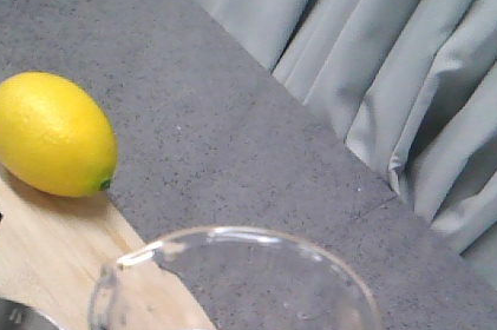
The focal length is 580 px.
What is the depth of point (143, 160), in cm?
45.7
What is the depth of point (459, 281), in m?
0.550
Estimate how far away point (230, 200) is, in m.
0.473
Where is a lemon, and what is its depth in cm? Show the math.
Pixel: (48, 132)
Opposite edges: (0, 84), (104, 188)
Size in pixels = sqrt((104 - 0)^2 + (188 - 84)^2) = 147 px
Real size ≈ 8.3 cm
Distance = focal length * real size / size in pixels = 580 * 8.3 / 147 = 32.7 cm
